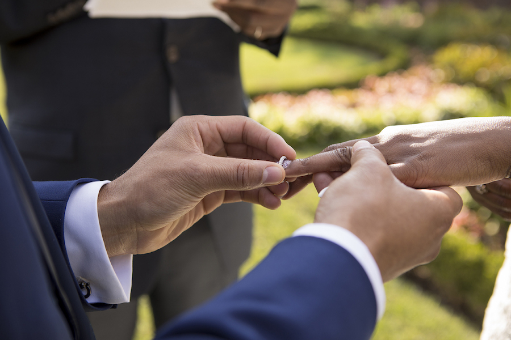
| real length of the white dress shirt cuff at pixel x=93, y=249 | 11 centimetres |
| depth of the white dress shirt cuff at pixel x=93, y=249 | 43 centimetres |
